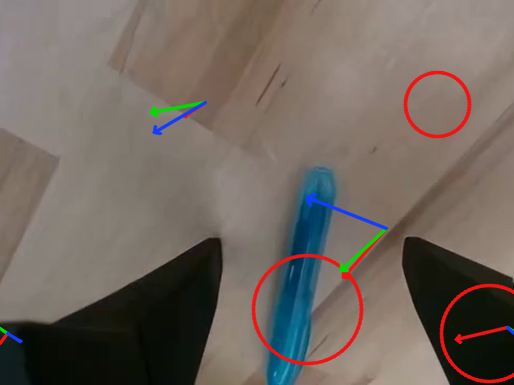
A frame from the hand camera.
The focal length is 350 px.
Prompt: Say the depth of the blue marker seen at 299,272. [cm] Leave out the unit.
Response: 11.0

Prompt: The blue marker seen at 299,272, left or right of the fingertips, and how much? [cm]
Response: 0.5 to the left

